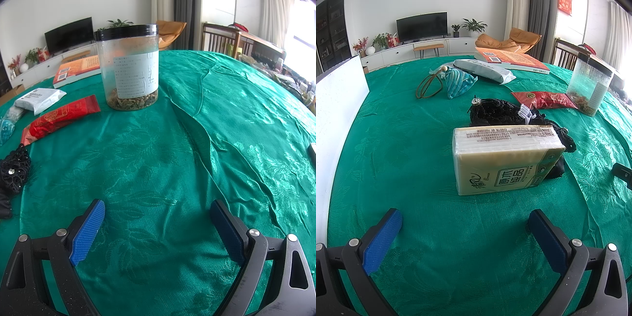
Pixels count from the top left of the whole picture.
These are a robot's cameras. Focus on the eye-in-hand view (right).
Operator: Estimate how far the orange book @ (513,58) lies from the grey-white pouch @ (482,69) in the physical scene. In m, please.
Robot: About 0.190 m.
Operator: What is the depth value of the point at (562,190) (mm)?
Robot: About 127 mm.
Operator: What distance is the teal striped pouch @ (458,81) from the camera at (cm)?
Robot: About 20.6 cm.
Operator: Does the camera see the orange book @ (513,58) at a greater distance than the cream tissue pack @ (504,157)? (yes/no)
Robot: Yes.
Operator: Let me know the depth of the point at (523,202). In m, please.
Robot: About 0.119 m.
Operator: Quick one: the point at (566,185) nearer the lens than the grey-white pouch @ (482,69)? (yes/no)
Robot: Yes.
